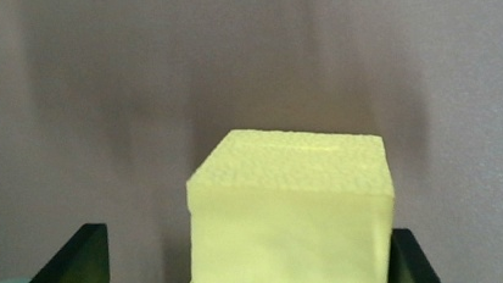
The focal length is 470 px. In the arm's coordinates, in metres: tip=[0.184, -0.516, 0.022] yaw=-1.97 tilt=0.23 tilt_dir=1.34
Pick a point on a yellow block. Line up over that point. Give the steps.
Yellow block: at (291, 209)
Going straight down, the gripper lands at: (248, 252)
Gap right in the image ≈ 0.022 m
Gap up in the image ≈ 0.029 m
Image right, in the arm's axes = (cos(yaw), sin(yaw)) = (cos(-1.97), sin(-1.97)) = (-0.389, -0.921)
Image up, in the arm's axes = (-sin(yaw), cos(yaw)) = (0.921, -0.389)
Move = gap right × image right + gap up × image up = 0.022 × (-0.389, -0.921) + 0.029 × (0.921, -0.389) = (0.018, -0.032) m
Goal = tip + move = (0.184, -0.516) + (0.018, -0.032) = (0.202, -0.548) m
Distance to move = √(0.018² + (-0.032)²) = 0.037 m
Lined up already (within 0.02 m)? 0.037 ≥ 0.02, so no
